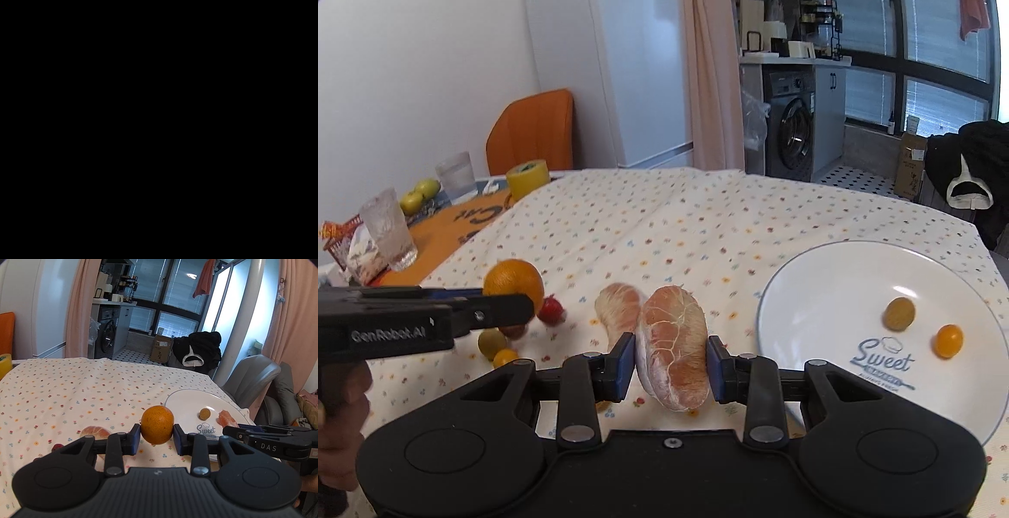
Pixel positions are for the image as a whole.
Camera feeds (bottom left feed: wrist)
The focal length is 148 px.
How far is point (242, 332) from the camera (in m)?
1.050
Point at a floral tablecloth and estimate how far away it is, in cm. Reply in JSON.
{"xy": [59, 388], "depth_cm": 28.9}
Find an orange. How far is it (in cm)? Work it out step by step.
Pixel: (157, 424)
Edge pixels: (157, 405), (157, 444)
Size in the image = 444 - 405 = 39 px
True size ≈ 4.1 cm
Depth = focal length × true size / size in the image = 148 × 4.1 / 39 = 15.6 cm
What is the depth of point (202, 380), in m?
0.528
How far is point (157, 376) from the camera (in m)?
0.462
